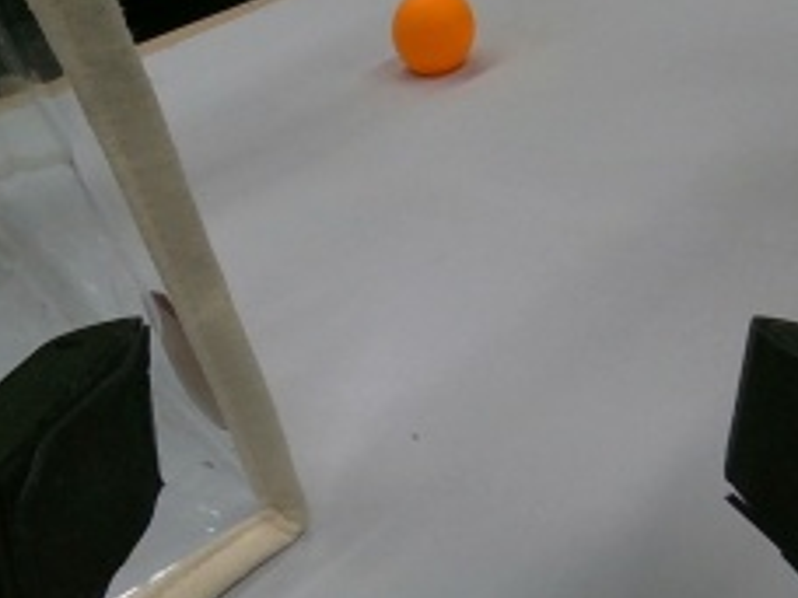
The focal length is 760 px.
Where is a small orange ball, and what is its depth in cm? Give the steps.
Location: (435, 15)
Endpoints: (405, 0), (464, 60)
Size in pixels = √((464 − 405)² + (60 − 0)²) = 84 px
Real size ≈ 3.9 cm
Distance = focal length × real size / size in pixels = 760 × 3.9 / 84 = 35.3 cm
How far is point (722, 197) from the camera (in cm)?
26.2
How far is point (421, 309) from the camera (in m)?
0.24
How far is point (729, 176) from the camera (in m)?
0.27
